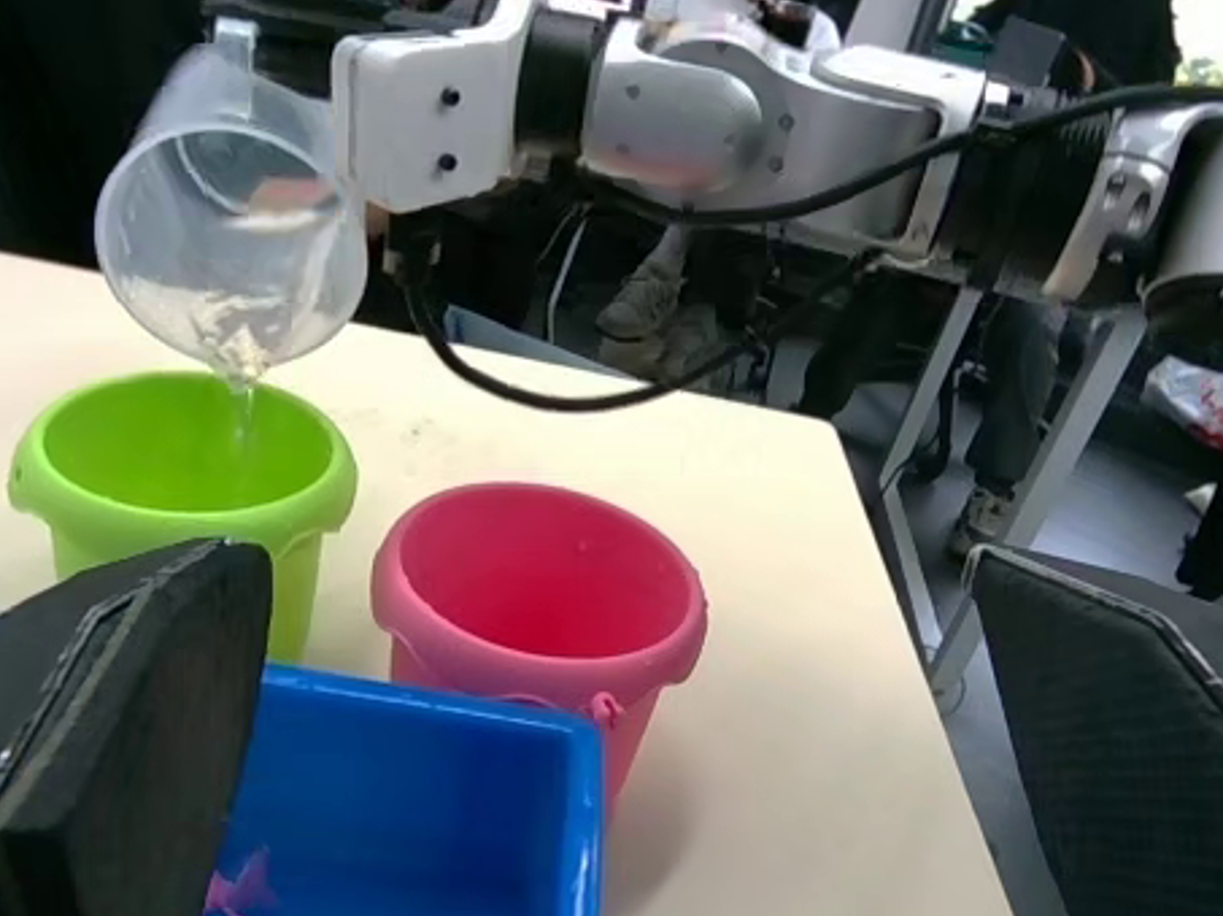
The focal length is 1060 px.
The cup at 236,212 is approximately 80 mm in width.
